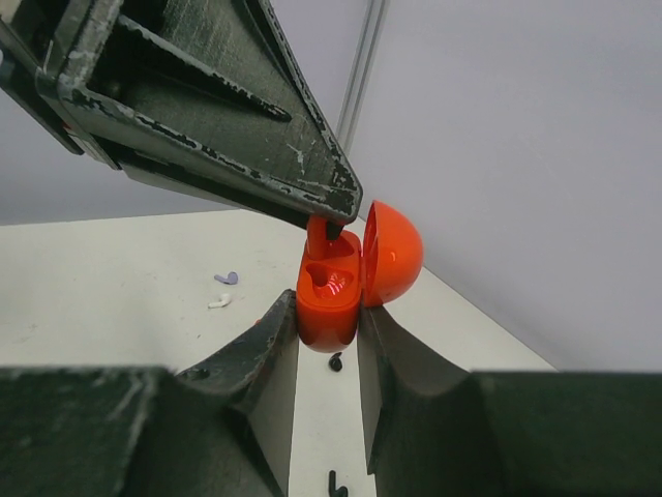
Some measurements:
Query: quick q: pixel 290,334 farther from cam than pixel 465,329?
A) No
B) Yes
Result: A
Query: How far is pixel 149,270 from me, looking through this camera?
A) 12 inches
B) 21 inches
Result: B
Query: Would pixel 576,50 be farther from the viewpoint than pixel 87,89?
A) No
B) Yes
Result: B
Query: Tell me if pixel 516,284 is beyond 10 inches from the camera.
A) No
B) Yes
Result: B
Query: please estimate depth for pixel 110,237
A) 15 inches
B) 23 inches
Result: B
